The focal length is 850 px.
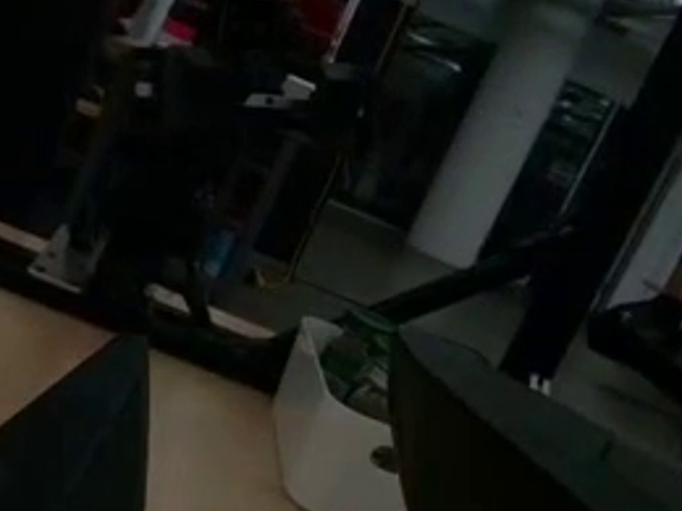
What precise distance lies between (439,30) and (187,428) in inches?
178.86

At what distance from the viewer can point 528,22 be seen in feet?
16.100

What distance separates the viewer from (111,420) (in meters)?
0.076

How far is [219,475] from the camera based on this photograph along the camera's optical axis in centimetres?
57.5

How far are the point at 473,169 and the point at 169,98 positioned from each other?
456.2 centimetres

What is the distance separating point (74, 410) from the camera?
78mm

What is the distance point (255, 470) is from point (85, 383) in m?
0.545

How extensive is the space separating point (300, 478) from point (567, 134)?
4.684 meters

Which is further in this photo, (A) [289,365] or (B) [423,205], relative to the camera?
(B) [423,205]

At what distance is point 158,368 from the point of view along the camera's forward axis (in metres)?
0.710

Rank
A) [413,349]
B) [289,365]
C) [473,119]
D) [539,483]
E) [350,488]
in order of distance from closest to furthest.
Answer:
[539,483] → [413,349] → [350,488] → [289,365] → [473,119]

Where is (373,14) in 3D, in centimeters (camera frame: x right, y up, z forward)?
(16.3, 130.0, 462.6)

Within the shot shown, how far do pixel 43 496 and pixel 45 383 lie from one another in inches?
21.90

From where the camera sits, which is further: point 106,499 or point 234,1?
point 234,1

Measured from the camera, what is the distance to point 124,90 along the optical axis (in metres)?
0.564

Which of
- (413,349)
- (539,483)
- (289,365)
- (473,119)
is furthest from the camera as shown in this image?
(473,119)

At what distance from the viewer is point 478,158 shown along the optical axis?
16.426 ft

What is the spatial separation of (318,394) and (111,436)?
0.529 m

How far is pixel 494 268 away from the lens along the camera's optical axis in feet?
2.591

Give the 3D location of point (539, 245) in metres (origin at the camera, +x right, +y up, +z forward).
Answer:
(0.170, 0.010, 0.789)

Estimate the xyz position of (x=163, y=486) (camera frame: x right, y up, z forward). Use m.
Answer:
(-0.112, -0.146, 0.529)

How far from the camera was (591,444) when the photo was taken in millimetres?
79

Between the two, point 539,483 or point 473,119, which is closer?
point 539,483
